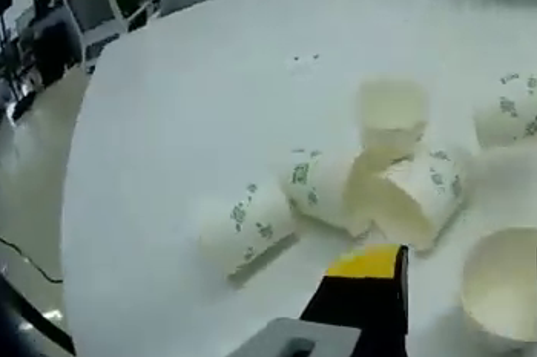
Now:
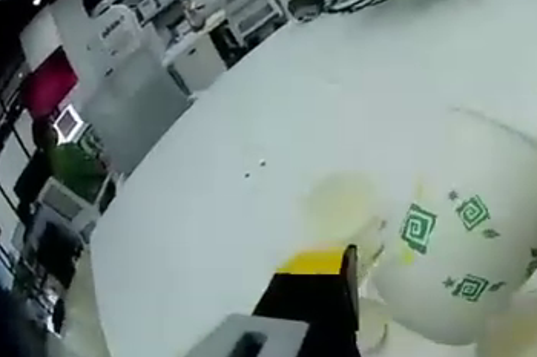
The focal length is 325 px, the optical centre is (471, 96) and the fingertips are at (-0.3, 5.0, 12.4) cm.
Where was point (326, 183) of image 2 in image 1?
[374, 85]
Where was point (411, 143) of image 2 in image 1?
[456, 97]
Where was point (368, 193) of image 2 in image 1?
[417, 104]
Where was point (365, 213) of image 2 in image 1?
[411, 118]
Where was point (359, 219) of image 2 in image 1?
[404, 121]
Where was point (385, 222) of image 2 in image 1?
[422, 138]
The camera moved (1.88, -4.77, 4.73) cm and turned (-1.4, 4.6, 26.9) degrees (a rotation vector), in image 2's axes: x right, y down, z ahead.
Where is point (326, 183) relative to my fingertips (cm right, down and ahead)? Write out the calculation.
In image 1: (374, 85)
Lens distortion: too large to triangulate
Depth: about 24.6 cm
Right of the camera: about -12.2 cm
Down from the camera: about 7.2 cm
From the fingertips = (right, down, depth) - fingertips = (-12.2, 7.2, 24.6) - (-0.3, 5.0, 12.4) = (-11.9, 2.2, 12.2) cm
If I closed now, would that point be between the fingertips? no
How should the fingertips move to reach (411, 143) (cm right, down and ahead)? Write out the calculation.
In image 1: (456, 97)
Lens distortion: small
Without the rotation = (456, 97) rotated by (1.4, -4.6, -26.9) degrees = (431, 102)
Disparity in y = 102 - 143 = -41 px
Pixels from centre = 102 - 96 = 6 px
Depth = (focal length * move down - pixels from centre * move ahead) / disparity = (325 * (-4.77) - 6 * 4.73) / (-41) = (-1550.25 - 28.38) / (-41) = -1578.63 / (-41) = 38.5 cm
Right of the camera = (x - centre x) * depth / focal length = (411 - 471) * 38.5 / 325 = -7.1 cm
Down from the camera = (y - centre y) * depth / focal length = (143 - 96) * 38.5 / 325 = 5.6 cm
From the fingertips = (right, down, depth) - fingertips = (-7.1, 5.6, 38.5) - (-0.3, 5.0, 12.4) = (-6.8, 0.6, 26.1) cm
If I closed now, would that point be between the fingertips? no
